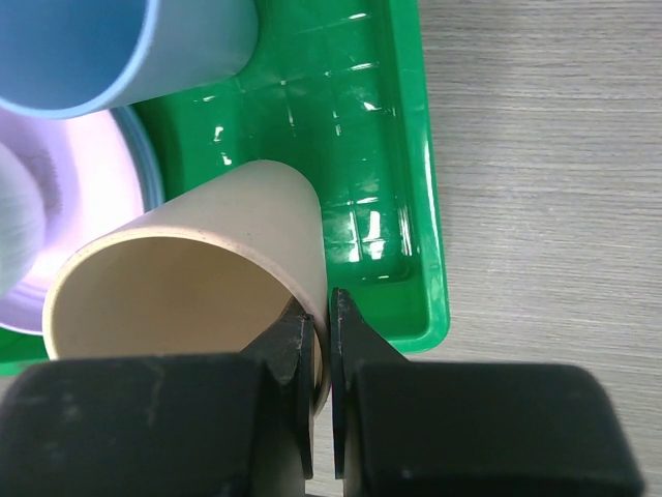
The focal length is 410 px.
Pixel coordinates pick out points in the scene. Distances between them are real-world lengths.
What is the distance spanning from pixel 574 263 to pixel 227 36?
23.2cm

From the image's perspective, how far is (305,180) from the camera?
0.239m

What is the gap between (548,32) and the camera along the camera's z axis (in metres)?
0.208

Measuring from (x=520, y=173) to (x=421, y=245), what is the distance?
0.291 feet

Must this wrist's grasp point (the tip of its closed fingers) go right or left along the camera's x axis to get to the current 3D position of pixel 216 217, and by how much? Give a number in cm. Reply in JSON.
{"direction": "left", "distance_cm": 3.0}

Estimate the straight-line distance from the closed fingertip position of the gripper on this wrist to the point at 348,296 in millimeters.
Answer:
18

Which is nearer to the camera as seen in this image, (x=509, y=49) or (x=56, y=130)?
(x=509, y=49)

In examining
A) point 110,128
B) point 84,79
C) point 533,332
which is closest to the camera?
point 84,79

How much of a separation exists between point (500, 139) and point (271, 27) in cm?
14.4

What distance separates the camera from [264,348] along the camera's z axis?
3.53 inches

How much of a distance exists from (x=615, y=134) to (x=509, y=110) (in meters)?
0.059

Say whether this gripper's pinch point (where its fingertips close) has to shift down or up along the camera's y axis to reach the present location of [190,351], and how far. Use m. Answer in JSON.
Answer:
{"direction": "down", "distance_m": 0.025}

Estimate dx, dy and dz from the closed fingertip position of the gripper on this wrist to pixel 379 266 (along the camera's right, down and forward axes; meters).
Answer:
(0.033, -0.006, 0.117)

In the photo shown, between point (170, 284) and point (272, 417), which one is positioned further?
point (170, 284)

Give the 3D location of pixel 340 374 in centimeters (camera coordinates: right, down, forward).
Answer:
(0.2, 2.5, 8.1)

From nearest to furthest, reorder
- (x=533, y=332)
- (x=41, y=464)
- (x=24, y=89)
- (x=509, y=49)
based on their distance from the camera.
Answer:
(x=41, y=464)
(x=24, y=89)
(x=509, y=49)
(x=533, y=332)

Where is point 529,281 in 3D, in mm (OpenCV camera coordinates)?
(125, 21, 257)

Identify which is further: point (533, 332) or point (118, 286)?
point (533, 332)

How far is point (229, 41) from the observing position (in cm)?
18.3

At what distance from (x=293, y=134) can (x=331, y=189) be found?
4.1 centimetres

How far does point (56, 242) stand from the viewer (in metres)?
0.272

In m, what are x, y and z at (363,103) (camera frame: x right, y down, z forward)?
(0.018, -0.083, 0.233)

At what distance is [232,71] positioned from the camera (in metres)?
0.221

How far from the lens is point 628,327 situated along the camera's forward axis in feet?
0.845

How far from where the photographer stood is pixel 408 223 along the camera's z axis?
252 mm

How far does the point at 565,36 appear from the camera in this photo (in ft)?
0.682

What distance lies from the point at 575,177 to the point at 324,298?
0.186m
